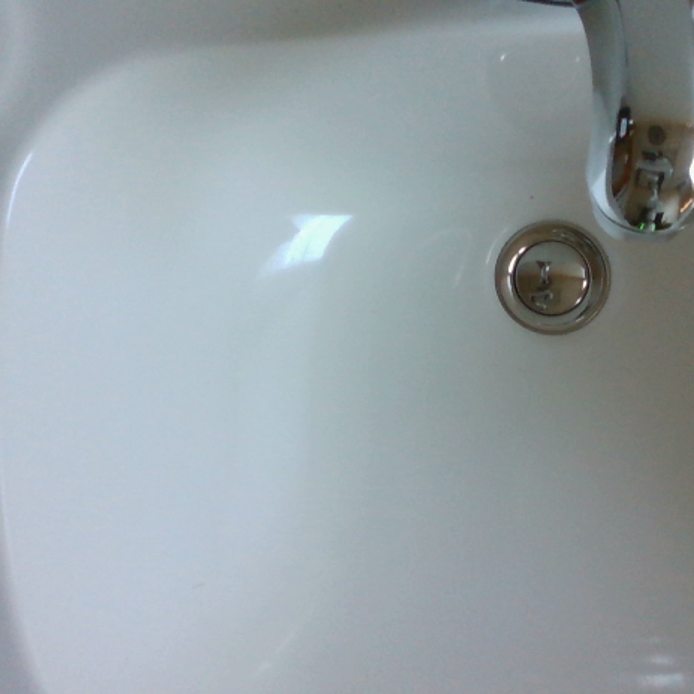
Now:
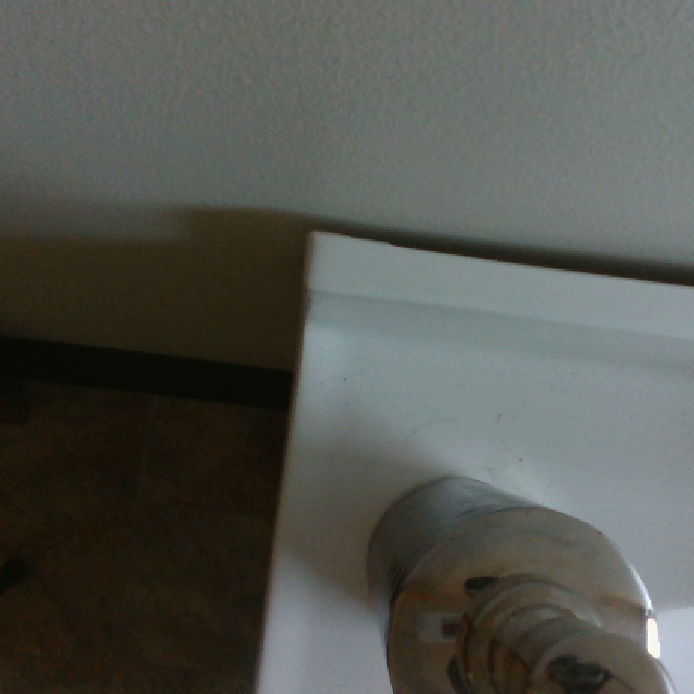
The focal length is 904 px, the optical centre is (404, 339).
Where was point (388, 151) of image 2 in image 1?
out of view
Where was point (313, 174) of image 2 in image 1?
out of view
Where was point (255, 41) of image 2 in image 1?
out of view
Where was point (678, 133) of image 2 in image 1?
out of view
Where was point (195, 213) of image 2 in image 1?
out of view
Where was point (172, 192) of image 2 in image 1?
out of view
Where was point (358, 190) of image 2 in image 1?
out of view
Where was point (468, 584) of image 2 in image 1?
out of view
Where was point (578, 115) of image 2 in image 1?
out of view
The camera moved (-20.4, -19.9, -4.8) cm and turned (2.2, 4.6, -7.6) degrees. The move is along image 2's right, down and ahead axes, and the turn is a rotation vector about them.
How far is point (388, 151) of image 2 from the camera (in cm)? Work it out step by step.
In image 1: out of view, so can't triangulate
Depth ≈ 24.2 cm
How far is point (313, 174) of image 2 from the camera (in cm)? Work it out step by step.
In image 1: out of view, so can't triangulate
Depth ≈ 27.0 cm
